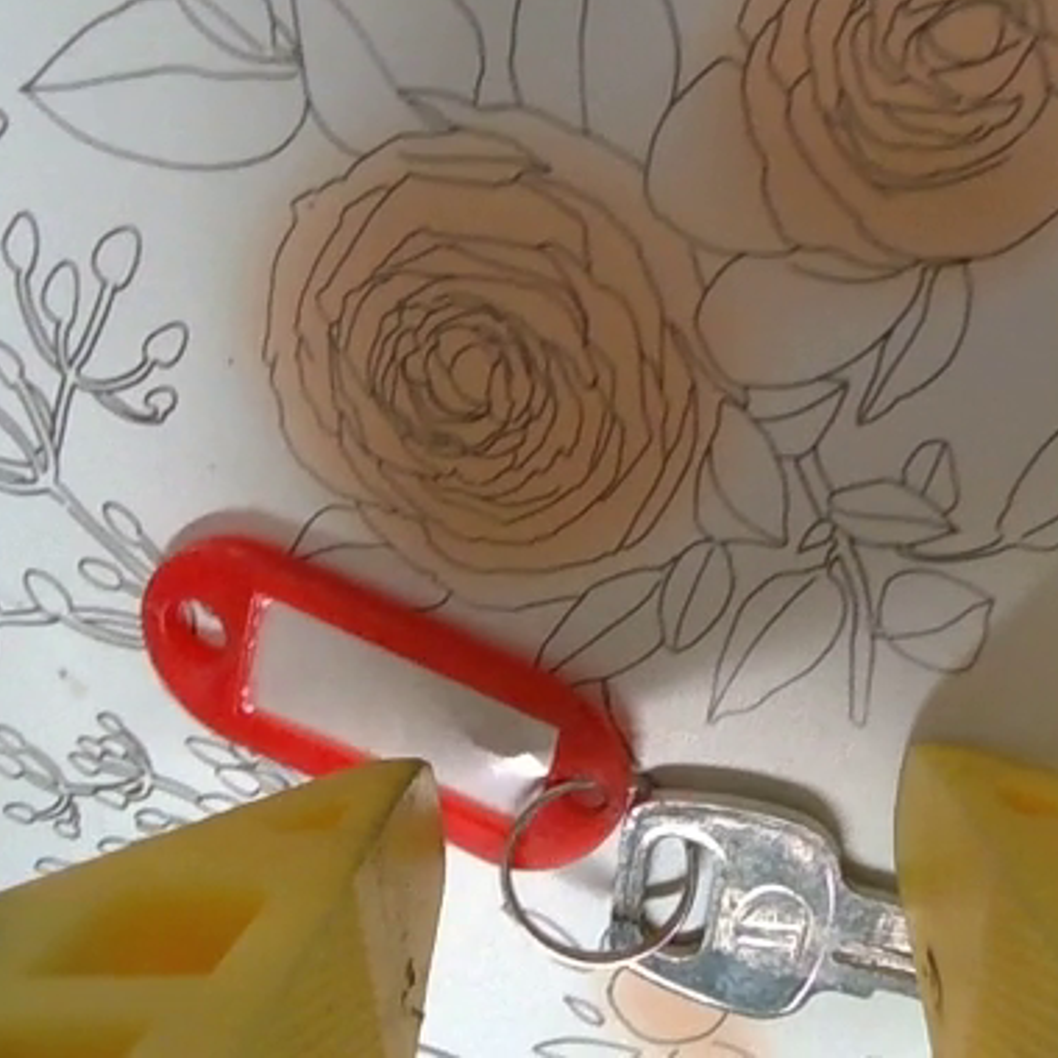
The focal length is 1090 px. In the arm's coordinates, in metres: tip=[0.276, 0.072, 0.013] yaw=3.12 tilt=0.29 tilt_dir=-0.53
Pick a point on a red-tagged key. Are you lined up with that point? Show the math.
Red-tagged key: at (775, 914)
Going straight down, the gripper lands at: (682, 773)
Error right in the picture ~ 0.008 m
Error up in the picture ~ -0.015 m
Picture right, in the arm's axes = (cos(yaw), sin(yaw)) = (cos(3.12), sin(3.12)) = (-1.000, 0.022)
Picture up, in the arm's axes = (-sin(yaw), cos(yaw)) = (-0.022, -1.000)
Move = error right * picture right + error up * picture up = 0.008 * (-1.000, 0.022) + (-0.015) * (-0.022, -1.000) = (-0.008, 0.015) m
New position = tip + move = (0.276, 0.072) + (-0.008, 0.015) = (0.268, 0.087) m
Length of the move = sqrt((-0.008)**2 + 0.015**2) = 0.017 m
Lined up (within 0.02 m)? 0.017 < 0.02, so yes
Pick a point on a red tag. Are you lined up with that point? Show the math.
Red tag: at (385, 697)
Going straight down, the gripper lands at: (682, 773)
Error right in the picture ~ -0.028 m
Error up in the picture ~ 0.003 m
Picture right, in the arm's axes = (cos(yaw), sin(yaw)) = (cos(3.12), sin(3.12)) = (-1.000, 0.022)
Picture up, in the arm's axes = (-sin(yaw), cos(yaw)) = (-0.022, -1.000)
Move = error right * picture right + error up * picture up = -0.028 * (-1.000, 0.022) + 0.003 * (-0.022, -1.000) = (0.028, -0.004) m
New position = tip + move = (0.276, 0.072) + (0.028, -0.004) = (0.304, 0.068) m
Length of the move = sqrt(0.028**2 + (-0.004)**2) = 0.028 m
Lined up (within 0.02 m)? 0.028 >= 0.02, so no
